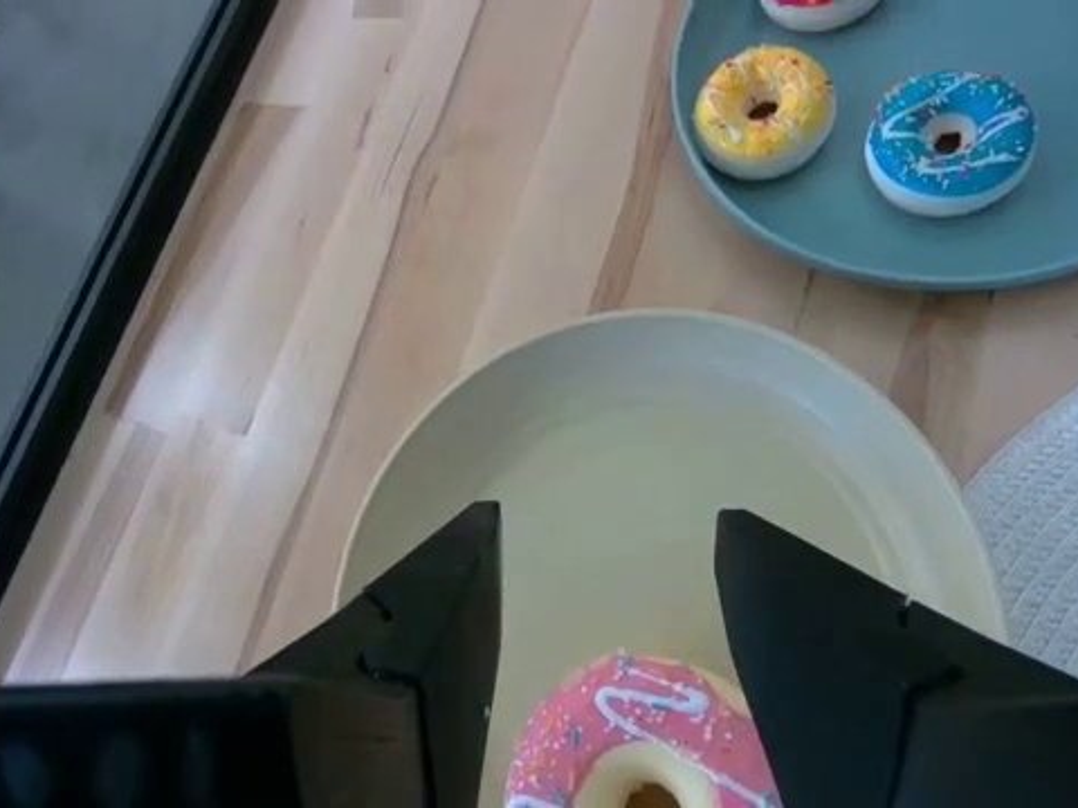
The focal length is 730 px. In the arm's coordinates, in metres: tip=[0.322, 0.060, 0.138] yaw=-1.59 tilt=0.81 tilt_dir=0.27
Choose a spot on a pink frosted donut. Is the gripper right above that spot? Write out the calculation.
Pink frosted donut: pixel (641, 735)
Where the gripper would land: (707, 634)
Offset right in the picture: about -0.017 m
Offset up in the picture: about -0.027 m
Picture right, in the arm's axes = (cos(yaw), sin(yaw)) = (cos(-1.59), sin(-1.59)) = (-0.019, -1.000)
Picture up, in the arm's axes = (-sin(yaw), cos(yaw)) = (1.000, -0.019)
Move = offset right * picture right + offset up * picture up = -0.017 * (-0.019, -1.000) + (-0.027) * (1.000, -0.019) = (-0.027, 0.018) m
New position = tip + move = (0.322, 0.060) + (-0.027, 0.018) = (0.295, 0.078) m
Distance to move = sqrt((-0.027)^2 + 0.018^2) = 0.032 m
Lined up (within 0.02 m)? 0.032 >= 0.02, so no
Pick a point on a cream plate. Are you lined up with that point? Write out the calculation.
Cream plate: pixel (569, 427)
Where the gripper would land: (707, 634)
Offset right in the picture: about -0.040 m
Offset up in the picture: about 0.070 m
Picture right, in the arm's axes = (cos(yaw), sin(yaw)) = (cos(-1.59), sin(-1.59)) = (-0.019, -1.000)
Picture up, in the arm's axes = (-sin(yaw), cos(yaw)) = (1.000, -0.019)
Move = offset right * picture right + offset up * picture up = -0.040 * (-0.019, -1.000) + 0.070 * (1.000, -0.019) = (0.071, 0.039) m
New position = tip + move = (0.322, 0.060) + (0.071, 0.039) = (0.393, 0.099) m
Distance to move = sqrt(0.071^2 + 0.039^2) = 0.081 m
Lined up (within 0.02 m)? 0.081 >= 0.02, so no
